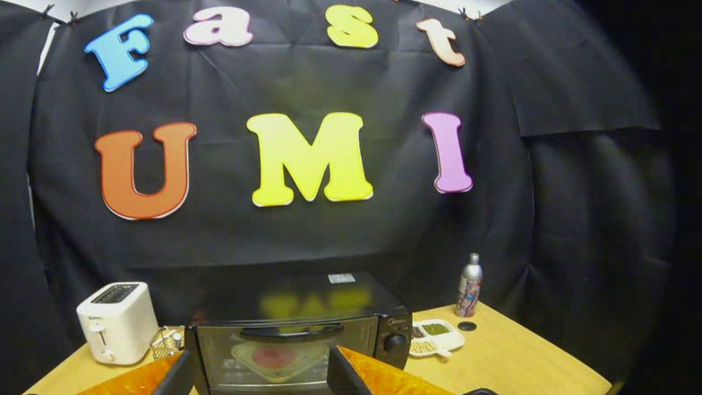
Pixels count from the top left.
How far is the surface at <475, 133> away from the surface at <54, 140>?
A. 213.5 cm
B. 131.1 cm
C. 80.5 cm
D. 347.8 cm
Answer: B
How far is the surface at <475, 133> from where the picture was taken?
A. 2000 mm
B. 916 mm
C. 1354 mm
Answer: B
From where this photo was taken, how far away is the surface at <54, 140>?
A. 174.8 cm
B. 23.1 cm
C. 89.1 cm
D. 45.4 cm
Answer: D
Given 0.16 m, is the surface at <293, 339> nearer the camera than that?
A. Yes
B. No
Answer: B
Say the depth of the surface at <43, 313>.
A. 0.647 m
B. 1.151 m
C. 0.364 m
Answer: C
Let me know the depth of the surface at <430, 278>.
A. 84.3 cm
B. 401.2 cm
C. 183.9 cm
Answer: A
